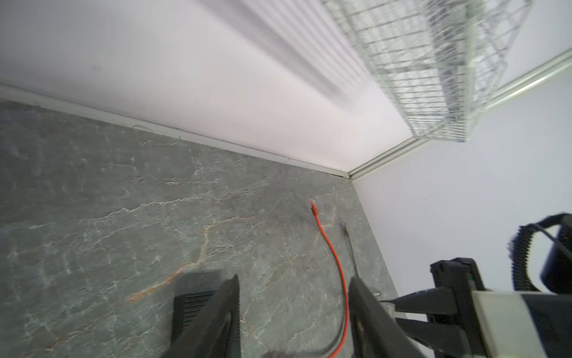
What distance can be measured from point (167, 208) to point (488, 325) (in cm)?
31.5

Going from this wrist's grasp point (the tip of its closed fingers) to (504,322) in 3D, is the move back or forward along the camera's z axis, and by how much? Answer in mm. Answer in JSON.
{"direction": "forward", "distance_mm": 28}

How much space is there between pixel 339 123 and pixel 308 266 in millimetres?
313

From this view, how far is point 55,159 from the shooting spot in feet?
0.654

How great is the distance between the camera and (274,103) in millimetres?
359

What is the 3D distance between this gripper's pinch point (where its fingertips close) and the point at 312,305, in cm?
31.8

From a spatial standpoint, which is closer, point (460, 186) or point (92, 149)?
point (92, 149)

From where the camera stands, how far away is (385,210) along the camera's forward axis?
0.767m

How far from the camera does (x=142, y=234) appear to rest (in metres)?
0.224

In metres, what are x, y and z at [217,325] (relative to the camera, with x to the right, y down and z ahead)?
(-0.023, 0.044, 0.063)

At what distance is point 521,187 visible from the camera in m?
0.559

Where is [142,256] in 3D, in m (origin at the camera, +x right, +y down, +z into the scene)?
(-0.158, 0.081, 0.217)

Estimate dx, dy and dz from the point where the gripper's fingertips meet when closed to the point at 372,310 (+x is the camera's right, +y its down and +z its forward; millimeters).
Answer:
(32, -4, -19)

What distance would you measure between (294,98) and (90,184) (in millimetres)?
302

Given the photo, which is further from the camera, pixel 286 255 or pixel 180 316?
pixel 286 255

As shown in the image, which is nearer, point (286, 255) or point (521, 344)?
point (521, 344)

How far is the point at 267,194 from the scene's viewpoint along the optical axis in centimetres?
40.2

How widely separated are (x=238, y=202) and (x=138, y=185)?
5.52 inches

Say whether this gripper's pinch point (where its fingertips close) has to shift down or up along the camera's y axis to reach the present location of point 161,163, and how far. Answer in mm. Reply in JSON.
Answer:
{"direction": "up", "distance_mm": 66}

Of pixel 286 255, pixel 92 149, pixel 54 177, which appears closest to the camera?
pixel 54 177

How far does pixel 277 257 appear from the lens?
35.2 cm

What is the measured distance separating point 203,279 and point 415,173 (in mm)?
739

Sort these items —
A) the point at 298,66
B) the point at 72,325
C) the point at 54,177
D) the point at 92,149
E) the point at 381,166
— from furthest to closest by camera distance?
the point at 381,166 → the point at 298,66 → the point at 92,149 → the point at 54,177 → the point at 72,325

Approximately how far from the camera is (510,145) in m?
0.577

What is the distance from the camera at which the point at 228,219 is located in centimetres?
31.3

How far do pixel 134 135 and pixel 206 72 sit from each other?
0.123 metres

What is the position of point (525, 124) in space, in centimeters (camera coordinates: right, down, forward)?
(66.1, -13.6, 56.1)
